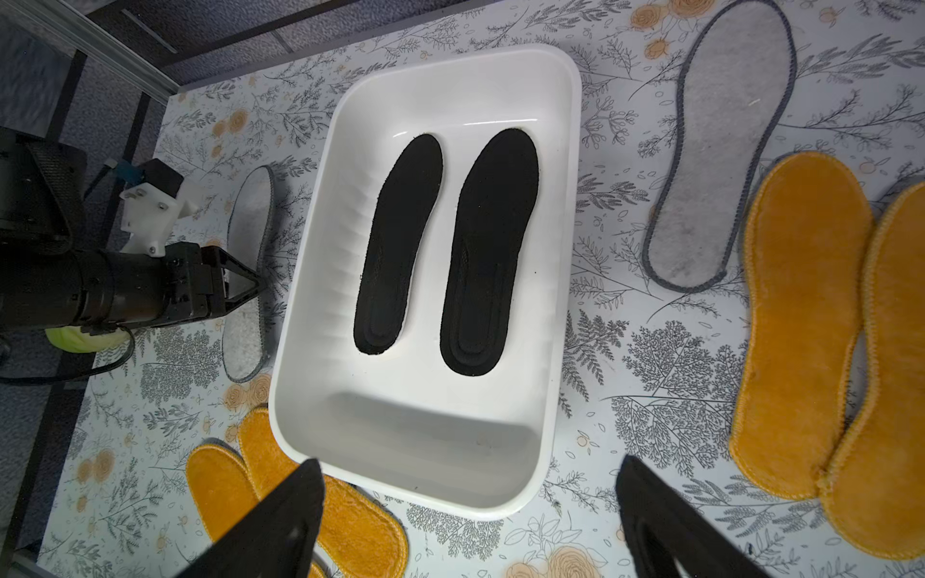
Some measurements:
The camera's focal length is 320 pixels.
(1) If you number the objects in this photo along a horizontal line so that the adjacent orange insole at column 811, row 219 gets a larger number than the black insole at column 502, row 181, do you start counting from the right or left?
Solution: Left.
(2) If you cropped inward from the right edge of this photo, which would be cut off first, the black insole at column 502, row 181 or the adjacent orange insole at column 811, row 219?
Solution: The adjacent orange insole.
